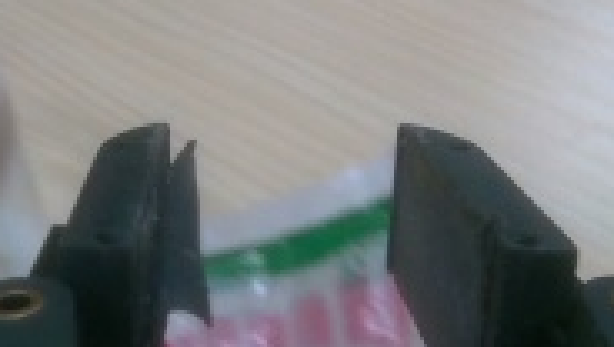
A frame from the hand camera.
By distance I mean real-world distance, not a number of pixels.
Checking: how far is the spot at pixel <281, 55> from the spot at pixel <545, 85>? roughly 11.1 cm
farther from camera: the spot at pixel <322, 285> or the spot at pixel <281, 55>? the spot at pixel <281, 55>
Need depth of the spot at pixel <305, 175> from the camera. roughly 27.4 cm
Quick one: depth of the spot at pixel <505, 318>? roughly 7.6 cm
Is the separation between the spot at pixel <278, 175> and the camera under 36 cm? yes
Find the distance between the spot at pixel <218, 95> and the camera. roughly 30.2 cm
